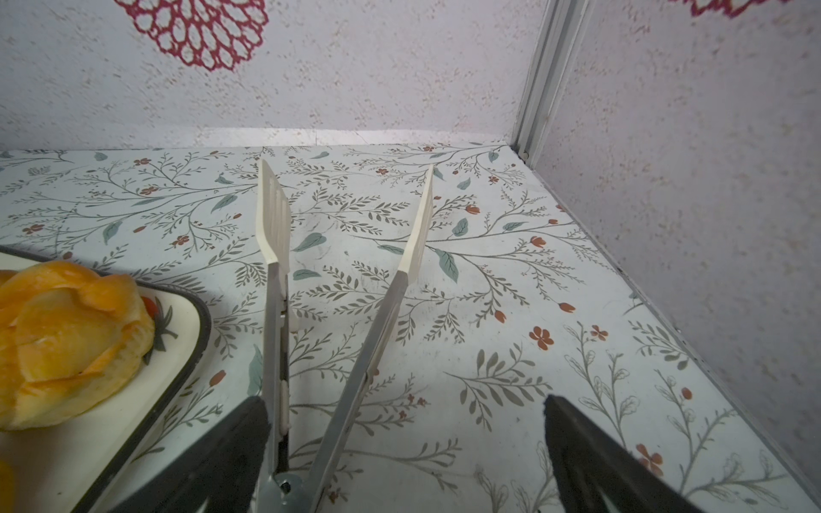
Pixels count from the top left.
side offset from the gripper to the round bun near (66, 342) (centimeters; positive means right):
-16.7
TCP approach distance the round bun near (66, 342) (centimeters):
4.7
